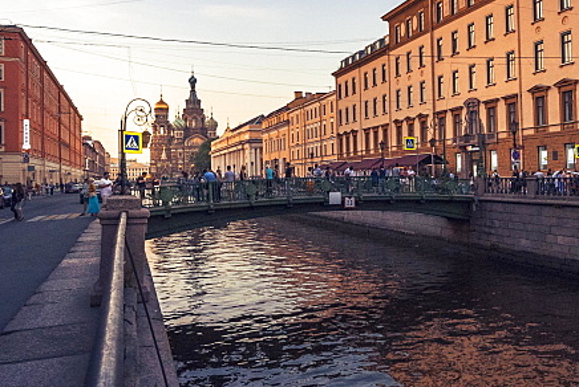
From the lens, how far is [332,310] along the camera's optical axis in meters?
16.8

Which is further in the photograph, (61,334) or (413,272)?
(413,272)

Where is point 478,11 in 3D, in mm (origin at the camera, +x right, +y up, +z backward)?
(13663, 13075, -44733)

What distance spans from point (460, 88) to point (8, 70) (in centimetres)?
4230

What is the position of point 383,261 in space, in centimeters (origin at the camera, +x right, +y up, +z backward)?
(401, -286, -2660)

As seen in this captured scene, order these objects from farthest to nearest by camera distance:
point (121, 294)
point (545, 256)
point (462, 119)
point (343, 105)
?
point (343, 105) > point (462, 119) > point (545, 256) > point (121, 294)

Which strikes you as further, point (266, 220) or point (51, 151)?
point (51, 151)

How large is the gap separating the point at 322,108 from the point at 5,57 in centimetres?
3446

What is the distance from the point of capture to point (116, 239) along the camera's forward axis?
698 centimetres

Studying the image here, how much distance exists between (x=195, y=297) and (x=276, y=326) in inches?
175

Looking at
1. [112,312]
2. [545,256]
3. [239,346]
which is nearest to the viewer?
[112,312]

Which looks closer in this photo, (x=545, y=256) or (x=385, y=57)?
(x=545, y=256)

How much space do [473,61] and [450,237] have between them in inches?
755

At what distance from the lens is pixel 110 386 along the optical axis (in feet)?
8.43

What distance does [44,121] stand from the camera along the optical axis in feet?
259

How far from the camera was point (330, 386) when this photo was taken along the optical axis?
34.6 feet

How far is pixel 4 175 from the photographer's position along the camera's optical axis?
62.7 meters

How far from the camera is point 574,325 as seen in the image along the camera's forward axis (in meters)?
14.1

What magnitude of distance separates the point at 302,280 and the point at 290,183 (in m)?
5.06

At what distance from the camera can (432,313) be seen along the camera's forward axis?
16.1 metres

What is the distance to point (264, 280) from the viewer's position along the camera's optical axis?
22.0m

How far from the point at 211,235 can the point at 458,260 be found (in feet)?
62.7

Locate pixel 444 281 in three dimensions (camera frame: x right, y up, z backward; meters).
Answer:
(5.26, -2.97, -21.16)
